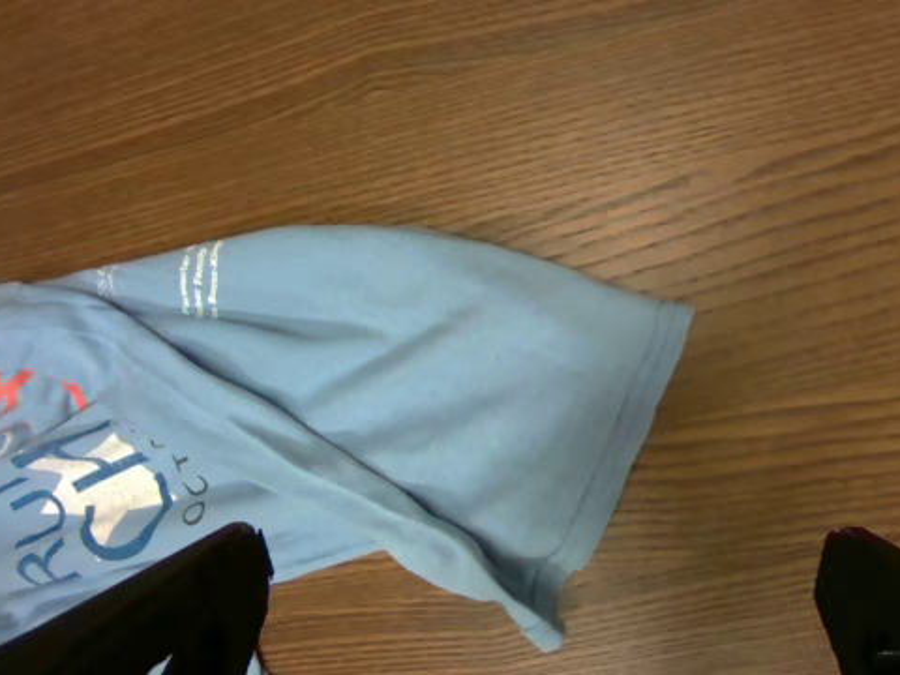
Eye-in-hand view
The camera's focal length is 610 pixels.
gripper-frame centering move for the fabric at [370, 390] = Left 94 mm / down 92 mm
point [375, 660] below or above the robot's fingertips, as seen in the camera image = Below
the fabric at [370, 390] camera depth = 327 mm
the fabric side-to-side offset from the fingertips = Left 94 mm
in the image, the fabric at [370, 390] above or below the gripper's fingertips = Above
